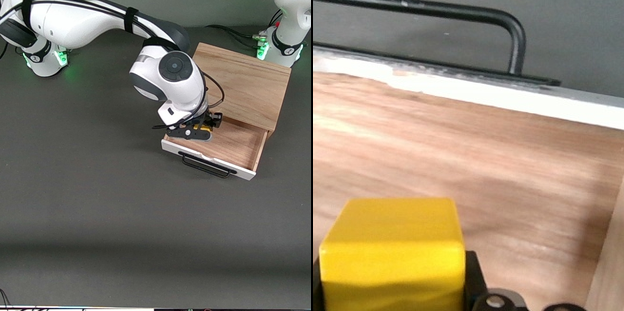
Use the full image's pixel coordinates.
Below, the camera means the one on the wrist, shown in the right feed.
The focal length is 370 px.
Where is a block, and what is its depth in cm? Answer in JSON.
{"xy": [394, 281], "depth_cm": 12.7}
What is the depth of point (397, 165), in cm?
24.5
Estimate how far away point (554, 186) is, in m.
0.228
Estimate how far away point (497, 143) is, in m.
0.229
